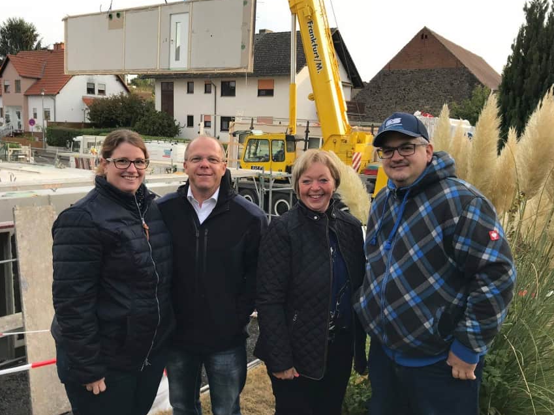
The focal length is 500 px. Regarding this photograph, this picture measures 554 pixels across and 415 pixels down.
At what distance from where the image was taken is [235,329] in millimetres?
2353

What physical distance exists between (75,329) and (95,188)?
0.59 metres

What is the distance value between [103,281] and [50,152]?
21.1 meters

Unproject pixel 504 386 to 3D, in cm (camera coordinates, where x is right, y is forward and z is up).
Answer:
(105, 229, -83)

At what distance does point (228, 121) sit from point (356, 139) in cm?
2177

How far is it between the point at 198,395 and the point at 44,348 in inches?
81.2

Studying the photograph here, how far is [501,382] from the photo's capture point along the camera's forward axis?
89.4 inches

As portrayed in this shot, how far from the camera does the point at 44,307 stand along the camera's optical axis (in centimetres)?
401

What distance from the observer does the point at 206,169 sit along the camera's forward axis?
7.49 feet

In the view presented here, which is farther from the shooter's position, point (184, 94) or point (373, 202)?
point (184, 94)

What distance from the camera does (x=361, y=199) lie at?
2.96m

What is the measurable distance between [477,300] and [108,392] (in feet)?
5.10

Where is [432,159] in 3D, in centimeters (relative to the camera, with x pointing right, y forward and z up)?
(64, 205, 20)

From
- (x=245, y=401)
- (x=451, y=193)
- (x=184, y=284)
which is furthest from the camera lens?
(x=245, y=401)

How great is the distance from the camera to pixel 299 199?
2.34 meters

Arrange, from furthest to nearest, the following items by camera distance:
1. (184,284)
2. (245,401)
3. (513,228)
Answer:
(245,401), (513,228), (184,284)

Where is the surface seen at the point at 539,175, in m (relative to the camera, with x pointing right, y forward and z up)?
(1.33, 2.53, 0.16)

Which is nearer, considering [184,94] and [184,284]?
[184,284]

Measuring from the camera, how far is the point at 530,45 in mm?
14037

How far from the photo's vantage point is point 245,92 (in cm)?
3193

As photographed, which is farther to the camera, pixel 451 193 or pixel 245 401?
pixel 245 401

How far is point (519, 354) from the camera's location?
7.70 feet

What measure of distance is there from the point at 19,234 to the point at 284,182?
9186 mm
